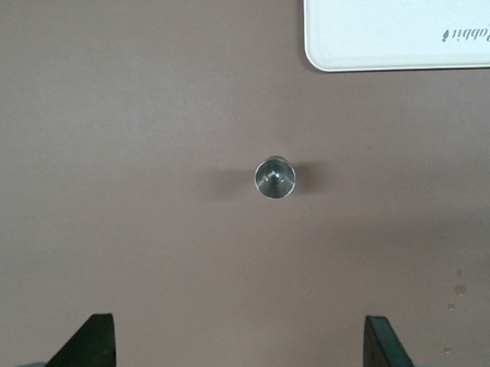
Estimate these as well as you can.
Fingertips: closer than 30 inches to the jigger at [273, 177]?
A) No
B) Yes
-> B)
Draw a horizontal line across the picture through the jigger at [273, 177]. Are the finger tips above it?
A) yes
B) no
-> B)
